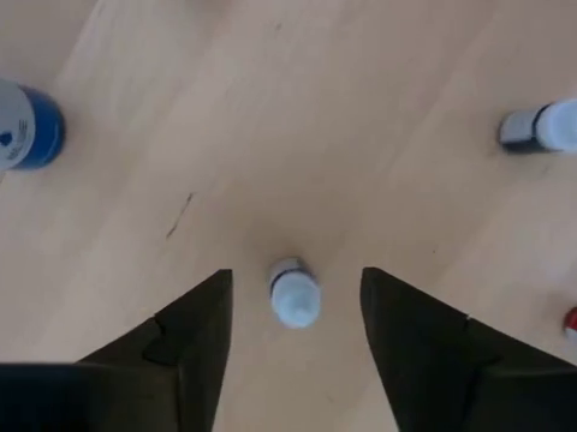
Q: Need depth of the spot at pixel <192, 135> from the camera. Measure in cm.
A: 16.2 cm
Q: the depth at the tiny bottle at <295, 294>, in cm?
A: 13.6 cm
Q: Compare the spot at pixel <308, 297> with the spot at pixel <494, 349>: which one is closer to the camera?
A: the spot at pixel <494, 349>
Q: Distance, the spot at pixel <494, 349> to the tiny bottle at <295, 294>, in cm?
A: 7.8 cm
